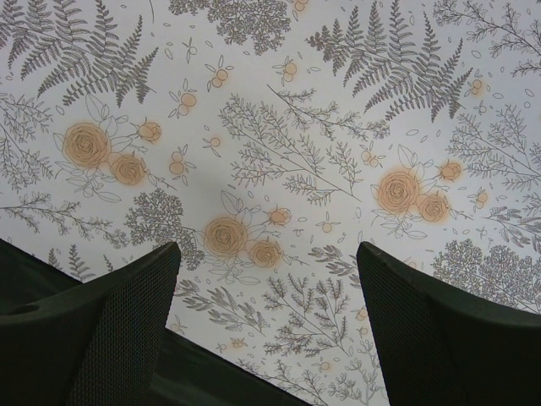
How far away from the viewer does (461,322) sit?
0.07 metres

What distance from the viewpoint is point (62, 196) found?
0.29m

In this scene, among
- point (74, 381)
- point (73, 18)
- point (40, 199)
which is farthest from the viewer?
point (40, 199)

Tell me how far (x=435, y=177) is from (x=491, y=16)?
0.15 meters

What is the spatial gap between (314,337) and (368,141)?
0.664 ft

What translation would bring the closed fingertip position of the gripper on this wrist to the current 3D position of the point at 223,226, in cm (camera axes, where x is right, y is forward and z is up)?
(-4.3, 16.3, 0.1)

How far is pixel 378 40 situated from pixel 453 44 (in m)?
0.07

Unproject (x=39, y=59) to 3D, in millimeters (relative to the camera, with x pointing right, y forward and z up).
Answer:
(-195, 276, 124)

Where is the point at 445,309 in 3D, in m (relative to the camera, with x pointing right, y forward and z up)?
(0.041, 0.077, -0.024)

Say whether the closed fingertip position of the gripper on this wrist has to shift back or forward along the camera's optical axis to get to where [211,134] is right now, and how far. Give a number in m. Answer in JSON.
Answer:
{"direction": "forward", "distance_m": 0.148}

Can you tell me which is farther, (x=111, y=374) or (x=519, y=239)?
(x=519, y=239)

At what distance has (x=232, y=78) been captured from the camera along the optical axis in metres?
0.29

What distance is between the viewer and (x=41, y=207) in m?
0.29

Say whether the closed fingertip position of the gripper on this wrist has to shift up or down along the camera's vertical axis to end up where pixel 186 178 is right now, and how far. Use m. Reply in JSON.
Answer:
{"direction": "up", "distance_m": 0.044}

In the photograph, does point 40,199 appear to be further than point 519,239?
No

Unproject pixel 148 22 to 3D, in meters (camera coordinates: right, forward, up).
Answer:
(-0.104, 0.278, 0.156)

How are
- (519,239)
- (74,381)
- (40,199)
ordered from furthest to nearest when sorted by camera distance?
(519,239) > (40,199) > (74,381)

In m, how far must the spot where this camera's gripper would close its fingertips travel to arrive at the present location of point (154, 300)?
0.05

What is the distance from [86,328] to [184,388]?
30.7 centimetres

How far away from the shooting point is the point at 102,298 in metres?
0.09

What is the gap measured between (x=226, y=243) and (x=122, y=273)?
0.690ft

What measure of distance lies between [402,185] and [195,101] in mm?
209

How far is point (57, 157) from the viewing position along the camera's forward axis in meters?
0.29

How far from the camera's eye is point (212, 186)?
305 mm

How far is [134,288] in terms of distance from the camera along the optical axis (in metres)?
0.10

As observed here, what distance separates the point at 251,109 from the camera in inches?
11.69

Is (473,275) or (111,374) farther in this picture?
(473,275)
